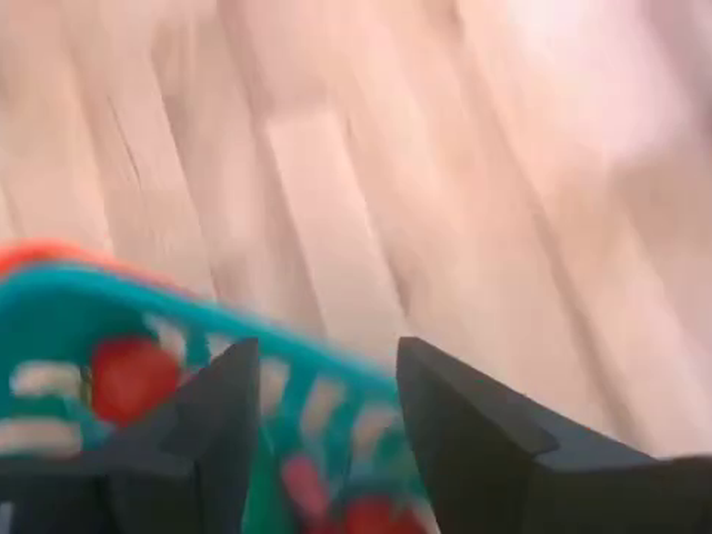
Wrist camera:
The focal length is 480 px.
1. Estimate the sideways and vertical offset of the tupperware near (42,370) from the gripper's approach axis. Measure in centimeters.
Shift 12.1 cm to the left and 6.1 cm down.
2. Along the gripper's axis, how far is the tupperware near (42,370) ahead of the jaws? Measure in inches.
Estimated 3.4 in.
